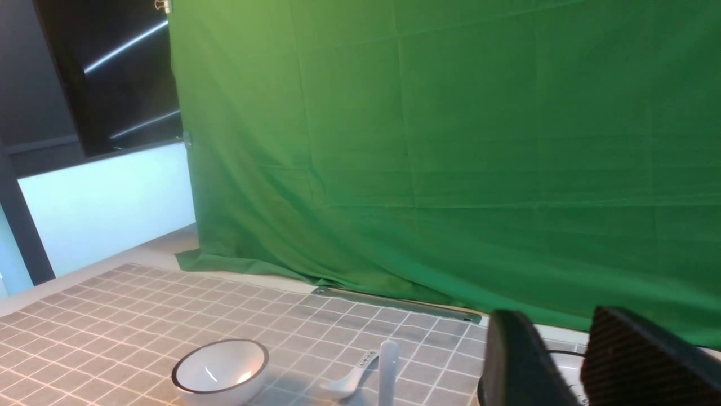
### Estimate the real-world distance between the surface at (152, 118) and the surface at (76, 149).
37 centimetres

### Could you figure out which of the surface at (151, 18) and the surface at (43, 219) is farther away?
The surface at (43, 219)

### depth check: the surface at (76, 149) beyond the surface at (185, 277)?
Yep

